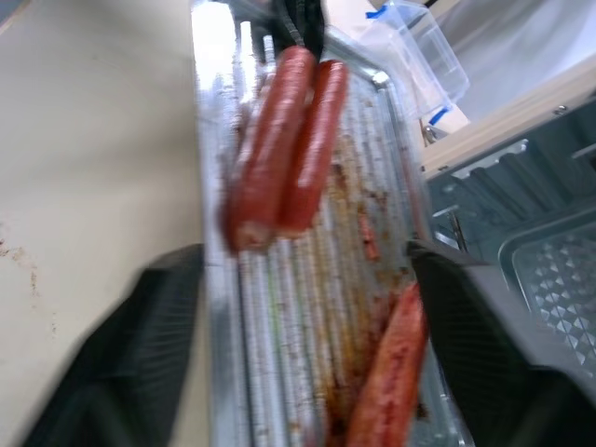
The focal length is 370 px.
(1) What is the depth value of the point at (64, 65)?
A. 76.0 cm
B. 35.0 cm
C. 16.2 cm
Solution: C
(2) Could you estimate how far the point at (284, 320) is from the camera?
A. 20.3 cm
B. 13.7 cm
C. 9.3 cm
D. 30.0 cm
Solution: B
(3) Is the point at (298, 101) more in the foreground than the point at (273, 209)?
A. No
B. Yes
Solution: A
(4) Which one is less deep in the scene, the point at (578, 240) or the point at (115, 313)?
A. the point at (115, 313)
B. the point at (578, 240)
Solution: A
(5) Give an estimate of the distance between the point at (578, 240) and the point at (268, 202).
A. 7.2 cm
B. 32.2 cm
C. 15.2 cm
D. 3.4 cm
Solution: B
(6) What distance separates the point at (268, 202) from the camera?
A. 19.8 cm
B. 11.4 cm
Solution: B
